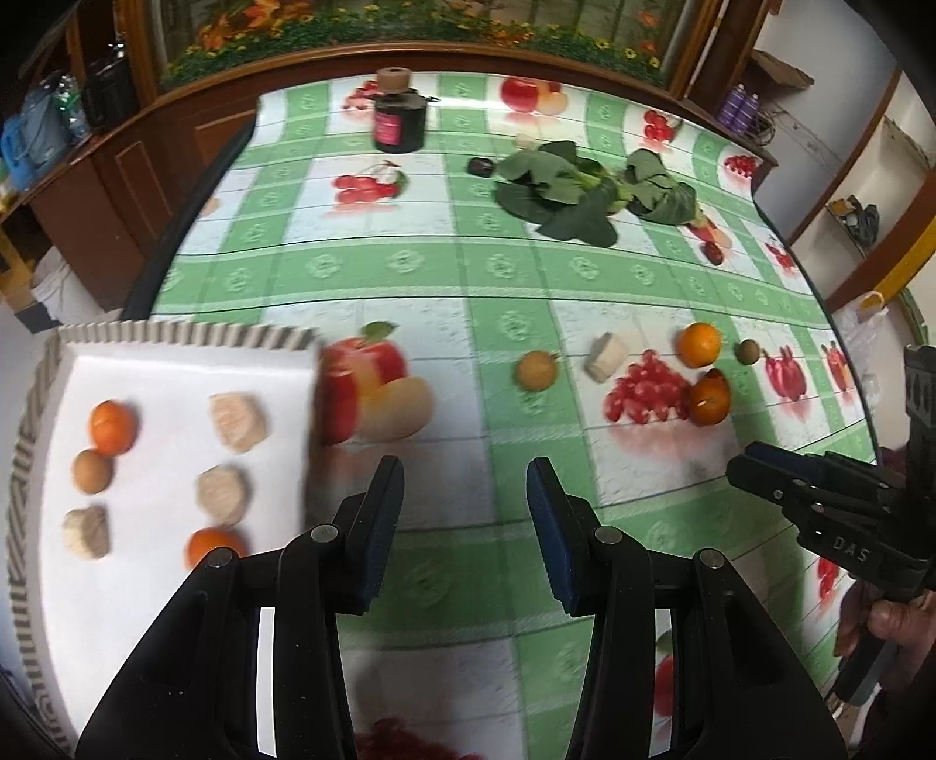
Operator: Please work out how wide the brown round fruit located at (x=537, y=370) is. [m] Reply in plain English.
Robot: Around 0.024 meters, I'd say.
